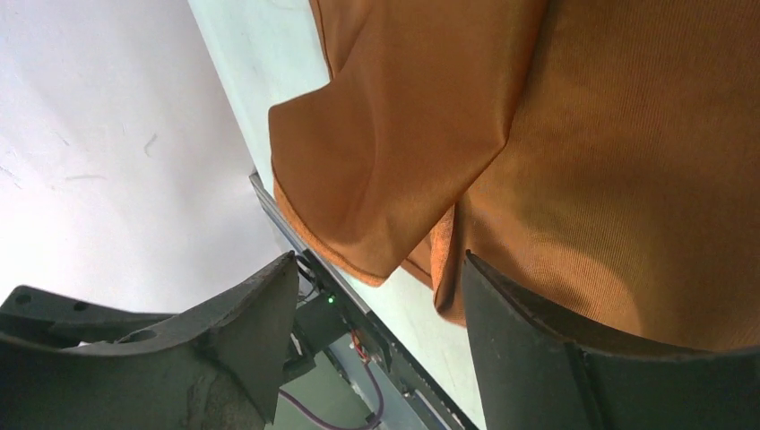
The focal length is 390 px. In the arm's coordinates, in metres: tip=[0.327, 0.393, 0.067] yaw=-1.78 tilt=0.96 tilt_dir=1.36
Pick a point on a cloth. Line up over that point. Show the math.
Cloth: at (526, 132)
Spot straight below the gripper: (387, 254)
Error right in the picture ≈ 0.011 m
Error up in the picture ≈ 0.045 m
Picture right, in the arm's axes = (cos(yaw), sin(yaw)) = (cos(-1.78), sin(-1.78)) = (-0.208, -0.978)
Picture up, in the arm's axes = (-sin(yaw), cos(yaw)) = (0.978, -0.208)
Move = error right * picture right + error up * picture up = 0.011 * (-0.208, -0.978) + 0.045 * (0.978, -0.208) = (0.042, -0.020) m
New position = tip + move = (0.327, 0.393) + (0.042, -0.020) = (0.369, 0.373) m
Length of the move = sqrt(0.042^2 + (-0.020)^2) = 0.047 m
Already lined up (within 0.02 m)? 0.047 >= 0.02, so no
